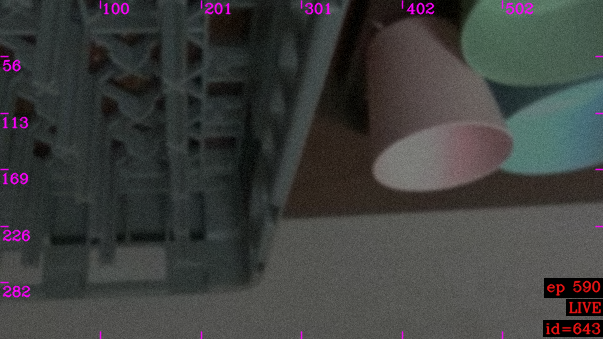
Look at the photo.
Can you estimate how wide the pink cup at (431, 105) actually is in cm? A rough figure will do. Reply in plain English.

Best guess: 7 cm.

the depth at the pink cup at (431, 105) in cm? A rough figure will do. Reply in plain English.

Depth: 31 cm.

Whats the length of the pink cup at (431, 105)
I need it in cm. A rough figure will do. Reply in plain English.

Somewhere around 10 cm.

